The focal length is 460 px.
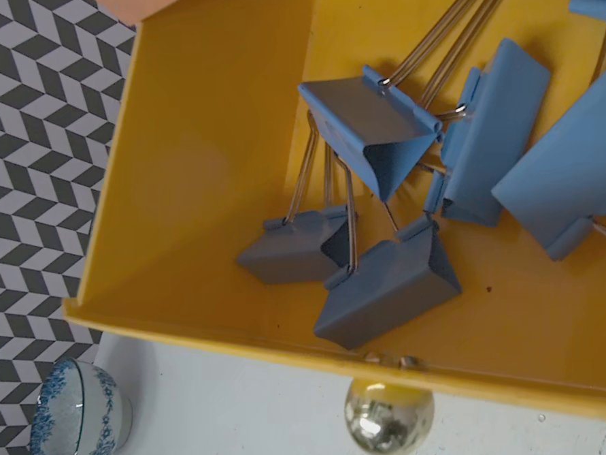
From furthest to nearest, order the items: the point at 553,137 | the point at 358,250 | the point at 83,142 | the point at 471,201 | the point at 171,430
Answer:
the point at 83,142, the point at 171,430, the point at 358,250, the point at 471,201, the point at 553,137

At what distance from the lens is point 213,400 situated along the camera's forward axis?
0.364 metres

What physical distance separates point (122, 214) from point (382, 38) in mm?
126

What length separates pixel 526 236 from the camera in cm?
13.9

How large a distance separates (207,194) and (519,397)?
153 mm

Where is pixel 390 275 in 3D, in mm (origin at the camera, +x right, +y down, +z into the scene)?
(32, 16, 158)

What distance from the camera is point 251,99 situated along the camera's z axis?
0.722 ft

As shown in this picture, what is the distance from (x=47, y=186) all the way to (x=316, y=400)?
40.0cm

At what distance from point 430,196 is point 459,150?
0.023 metres

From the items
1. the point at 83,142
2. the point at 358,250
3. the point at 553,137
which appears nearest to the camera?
the point at 553,137

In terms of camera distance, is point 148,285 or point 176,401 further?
point 176,401

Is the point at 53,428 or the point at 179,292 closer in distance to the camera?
the point at 179,292

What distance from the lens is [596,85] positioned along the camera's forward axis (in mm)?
108

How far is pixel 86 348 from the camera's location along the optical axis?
601 mm

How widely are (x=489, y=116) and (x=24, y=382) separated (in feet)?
1.998

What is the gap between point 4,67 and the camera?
1.625 feet

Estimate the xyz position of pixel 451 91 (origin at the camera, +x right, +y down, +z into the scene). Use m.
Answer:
(0.056, -0.047, 0.166)

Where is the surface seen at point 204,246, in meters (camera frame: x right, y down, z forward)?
(-0.040, 0.008, 0.203)

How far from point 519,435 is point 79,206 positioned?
0.515 m

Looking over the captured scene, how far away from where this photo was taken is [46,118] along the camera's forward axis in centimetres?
52.5

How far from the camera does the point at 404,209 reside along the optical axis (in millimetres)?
173

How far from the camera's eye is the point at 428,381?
95 millimetres

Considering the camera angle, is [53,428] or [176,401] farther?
[53,428]
